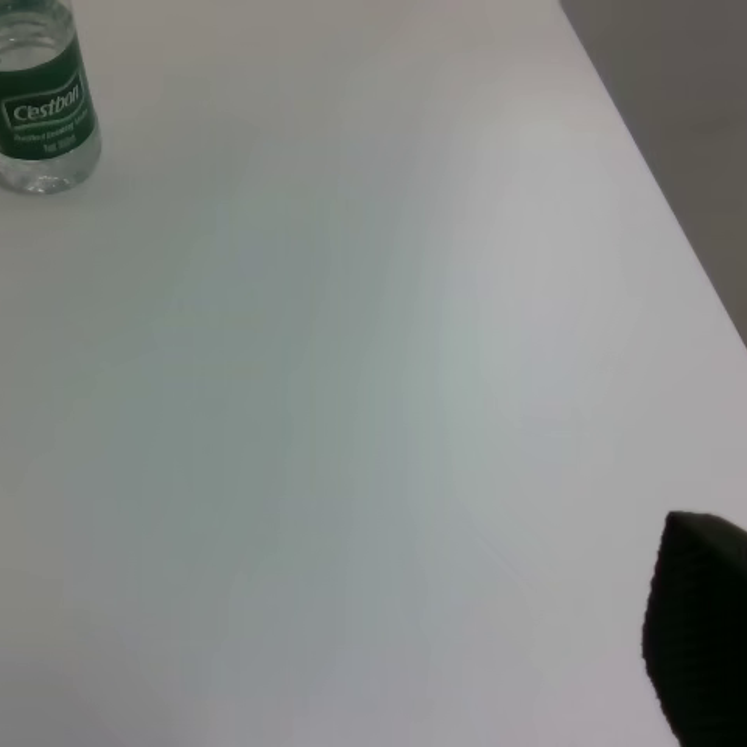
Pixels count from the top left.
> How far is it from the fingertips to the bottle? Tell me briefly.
The fingertips are 375 millimetres from the bottle.
